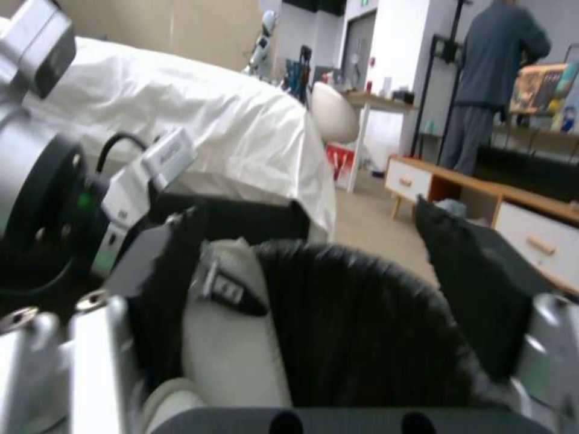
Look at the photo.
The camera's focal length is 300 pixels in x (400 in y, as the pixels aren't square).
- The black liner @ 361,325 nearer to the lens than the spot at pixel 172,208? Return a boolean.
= true
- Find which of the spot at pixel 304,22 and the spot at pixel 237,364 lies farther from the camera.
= spot at pixel 304,22
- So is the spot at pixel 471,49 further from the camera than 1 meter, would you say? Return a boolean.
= true
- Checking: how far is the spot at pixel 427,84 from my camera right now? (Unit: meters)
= 3.96
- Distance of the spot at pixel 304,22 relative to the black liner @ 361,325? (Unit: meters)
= 6.03
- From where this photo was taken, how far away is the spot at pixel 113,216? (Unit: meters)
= 0.21
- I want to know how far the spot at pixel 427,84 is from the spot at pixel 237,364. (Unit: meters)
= 4.42
